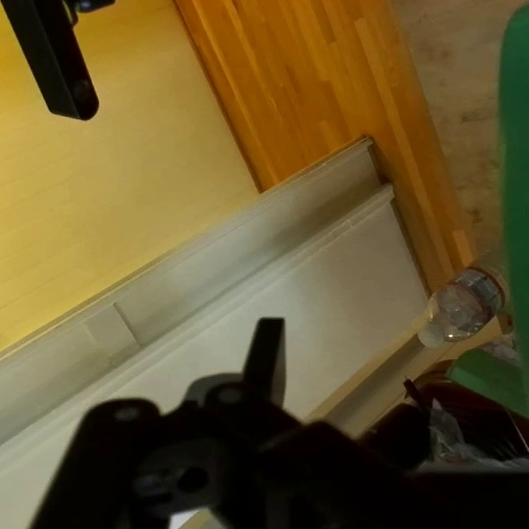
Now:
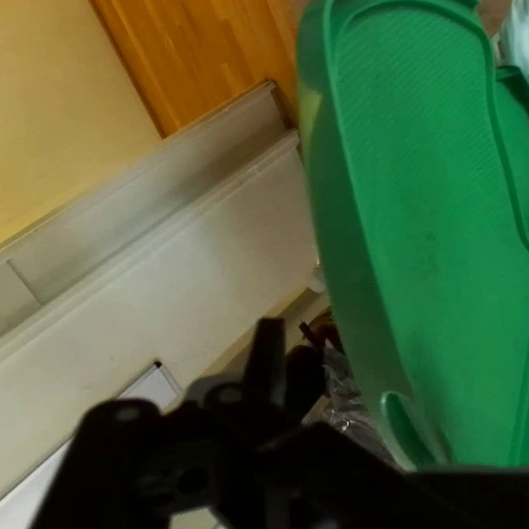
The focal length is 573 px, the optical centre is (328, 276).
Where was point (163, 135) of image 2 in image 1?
[261, 189]
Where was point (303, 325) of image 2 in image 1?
[408, 382]
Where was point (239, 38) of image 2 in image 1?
[340, 97]
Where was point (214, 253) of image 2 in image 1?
[306, 304]
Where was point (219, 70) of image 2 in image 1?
[318, 128]
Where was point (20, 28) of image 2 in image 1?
[140, 91]
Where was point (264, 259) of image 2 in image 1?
[355, 312]
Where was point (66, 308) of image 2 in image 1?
[164, 352]
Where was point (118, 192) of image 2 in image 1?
[219, 241]
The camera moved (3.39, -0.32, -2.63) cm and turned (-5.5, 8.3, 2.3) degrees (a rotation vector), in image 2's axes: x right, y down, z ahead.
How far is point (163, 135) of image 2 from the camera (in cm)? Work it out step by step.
Same point in image 1: (261, 189)
Lens distortion: small
With the camera's turn undone = (261, 189) rotated by (5.5, -8.3, -2.3) degrees = (168, 133)
Disparity in x = 168 - 163 = 5 px, too small to triangulate
Depth by eye ≈ 301.4 cm
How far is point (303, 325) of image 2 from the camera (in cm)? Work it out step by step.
Same point in image 1: (408, 382)
Lens distortion: small
With the camera's turn undone = (408, 382) rotated by (5.5, -8.3, -2.3) degrees = (327, 324)
Disparity in x = 327 - 303 = 24 px
Pixels from centre = 327 - 328 = -1 px
Depth = (focal length × move right - pixels from centre × move ahead) / disparity = (573 × 3.39 - (-1) × (-2.63)) / 24 = (1942.47 - 2.63) / 24 = 1939.84 / 24 = 80.8 cm
